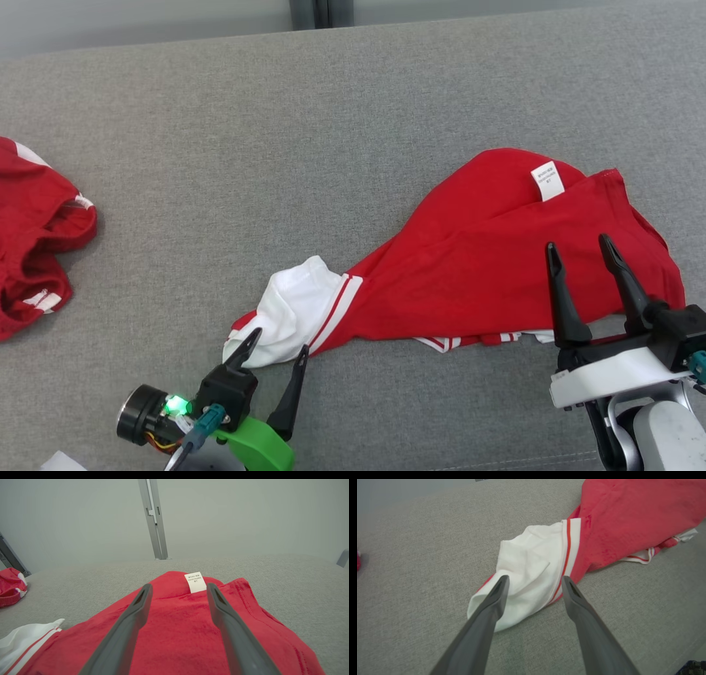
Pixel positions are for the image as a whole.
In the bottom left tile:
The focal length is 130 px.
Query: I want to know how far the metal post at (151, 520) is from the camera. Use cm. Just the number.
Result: 67.7
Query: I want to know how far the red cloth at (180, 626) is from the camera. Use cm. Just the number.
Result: 16.7
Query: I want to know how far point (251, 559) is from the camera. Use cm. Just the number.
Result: 38.0
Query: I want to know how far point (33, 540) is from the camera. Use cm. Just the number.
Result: 80.9
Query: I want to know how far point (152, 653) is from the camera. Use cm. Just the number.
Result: 15.2
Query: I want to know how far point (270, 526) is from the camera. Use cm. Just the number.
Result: 62.8
